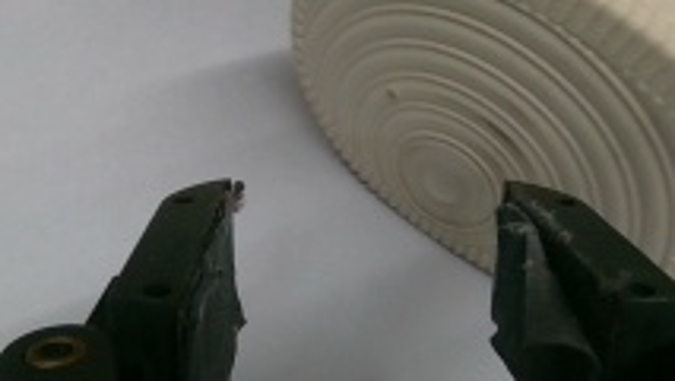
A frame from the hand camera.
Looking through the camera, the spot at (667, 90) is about 4 inches away.
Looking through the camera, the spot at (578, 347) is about 3 inches away.
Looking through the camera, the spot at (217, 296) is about 3 inches away.
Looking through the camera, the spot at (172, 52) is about 7 inches away.
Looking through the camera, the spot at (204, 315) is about 3 inches away.
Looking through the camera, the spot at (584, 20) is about 4 inches away.
